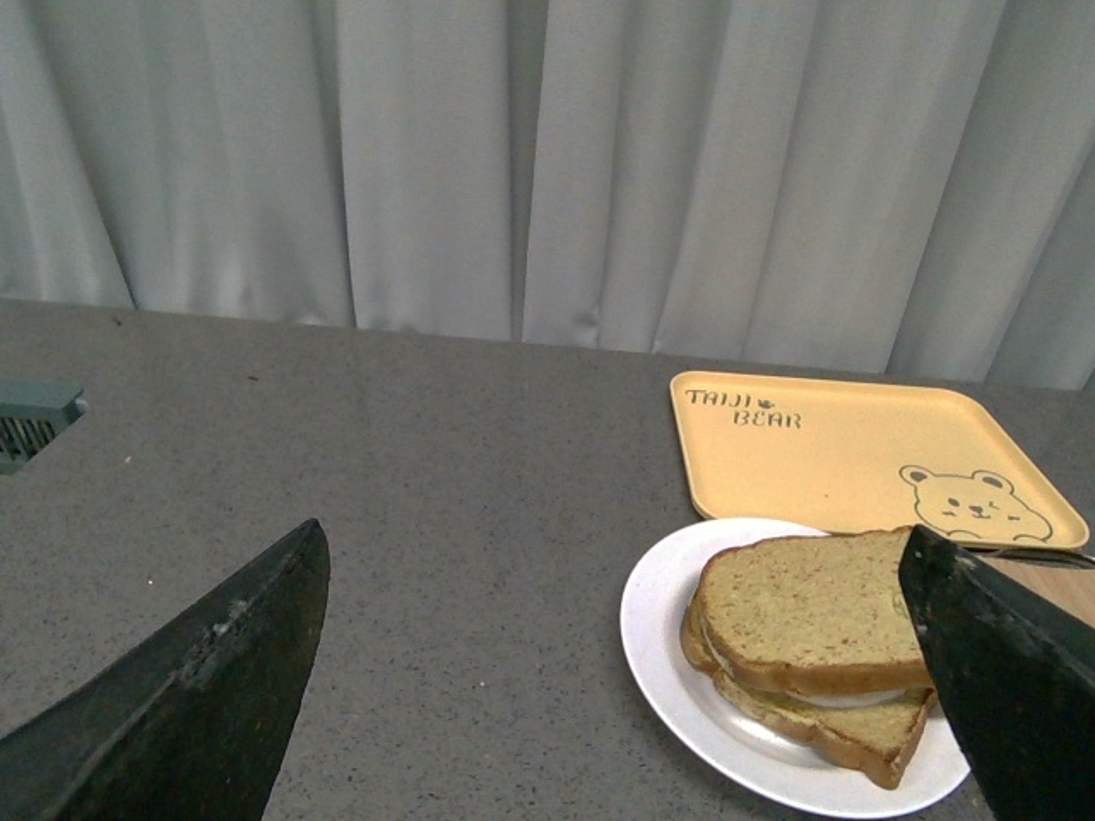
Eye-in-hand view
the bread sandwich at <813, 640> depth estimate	35 cm.
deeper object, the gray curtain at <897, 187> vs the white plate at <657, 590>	The gray curtain.
